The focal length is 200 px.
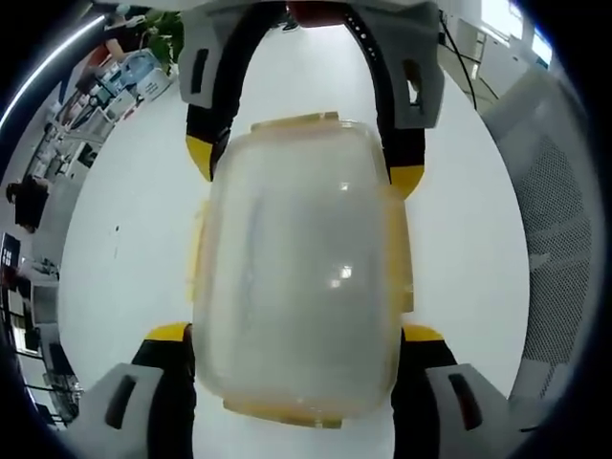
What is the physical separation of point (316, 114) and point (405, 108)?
0.173 metres

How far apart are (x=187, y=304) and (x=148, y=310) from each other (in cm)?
7.5

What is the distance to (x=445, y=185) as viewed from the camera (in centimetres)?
15.9

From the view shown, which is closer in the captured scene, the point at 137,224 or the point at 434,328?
the point at 434,328

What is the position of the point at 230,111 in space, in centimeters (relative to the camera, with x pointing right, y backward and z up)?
(-4.2, -10.0, 7.1)

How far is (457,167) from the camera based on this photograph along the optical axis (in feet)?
0.529

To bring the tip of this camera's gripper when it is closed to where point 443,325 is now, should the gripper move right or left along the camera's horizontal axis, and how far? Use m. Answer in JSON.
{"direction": "right", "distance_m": 0.118}

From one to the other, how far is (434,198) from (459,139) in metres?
0.108

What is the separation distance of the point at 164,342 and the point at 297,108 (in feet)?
0.897

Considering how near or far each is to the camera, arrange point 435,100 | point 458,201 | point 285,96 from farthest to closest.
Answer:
1. point 285,96
2. point 458,201
3. point 435,100

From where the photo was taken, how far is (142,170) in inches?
10.87

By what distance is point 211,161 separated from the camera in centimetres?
12.1

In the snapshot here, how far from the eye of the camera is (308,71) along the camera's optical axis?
0.265 m

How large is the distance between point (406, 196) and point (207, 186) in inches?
8.04

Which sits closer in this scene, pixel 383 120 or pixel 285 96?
pixel 383 120

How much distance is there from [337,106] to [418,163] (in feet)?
0.572

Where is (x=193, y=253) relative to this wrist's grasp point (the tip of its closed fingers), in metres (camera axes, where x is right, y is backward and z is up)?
(-0.110, -0.064, 0.027)

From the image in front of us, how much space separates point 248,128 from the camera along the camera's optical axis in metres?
0.234

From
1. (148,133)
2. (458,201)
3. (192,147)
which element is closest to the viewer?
(192,147)

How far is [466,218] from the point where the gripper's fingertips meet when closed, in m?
0.171

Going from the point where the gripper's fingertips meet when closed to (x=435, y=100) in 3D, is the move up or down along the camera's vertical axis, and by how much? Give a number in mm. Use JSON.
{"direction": "up", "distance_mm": 108}

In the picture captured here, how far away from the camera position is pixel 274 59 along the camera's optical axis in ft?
1.019

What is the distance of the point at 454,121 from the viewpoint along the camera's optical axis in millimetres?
180

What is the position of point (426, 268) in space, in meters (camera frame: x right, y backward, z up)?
(0.101, -0.141, -0.030)

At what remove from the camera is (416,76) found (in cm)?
5.6

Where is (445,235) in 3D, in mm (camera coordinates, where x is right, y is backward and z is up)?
(125, -145, -4)
